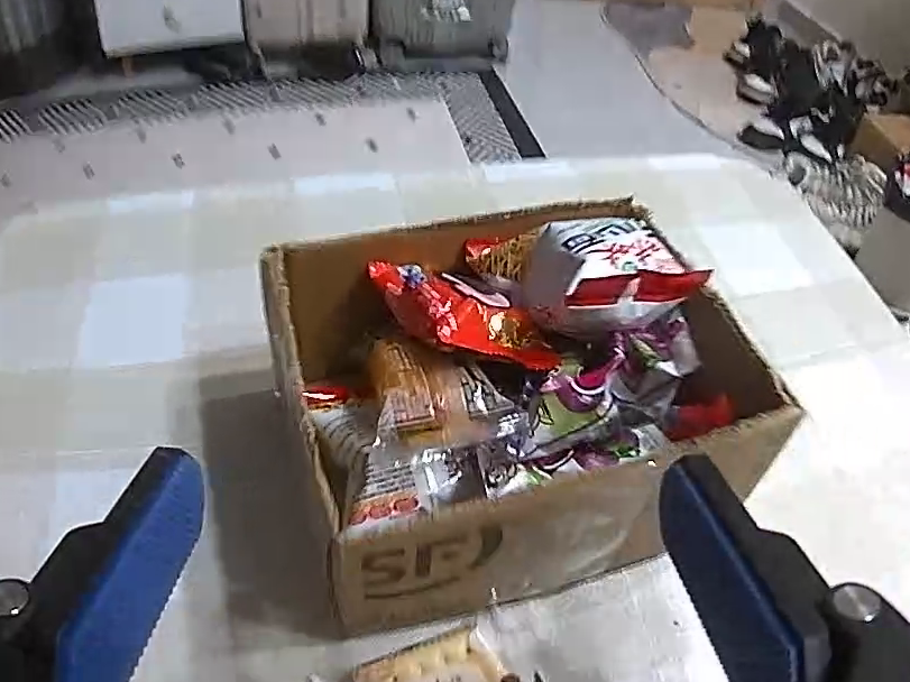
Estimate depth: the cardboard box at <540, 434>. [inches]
11.1 in
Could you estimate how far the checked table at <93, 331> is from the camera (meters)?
0.438 m
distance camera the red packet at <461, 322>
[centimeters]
31.2 cm
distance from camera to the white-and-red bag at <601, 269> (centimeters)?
30.5 cm
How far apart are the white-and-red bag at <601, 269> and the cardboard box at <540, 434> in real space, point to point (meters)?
0.079 m
